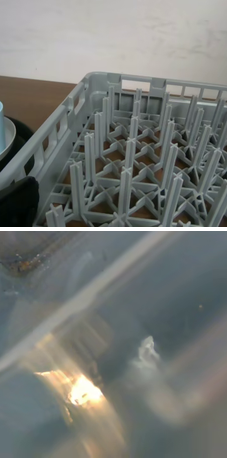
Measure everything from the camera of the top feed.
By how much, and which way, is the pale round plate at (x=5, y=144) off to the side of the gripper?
left by 0.211 m

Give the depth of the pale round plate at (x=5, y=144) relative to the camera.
0.329 m

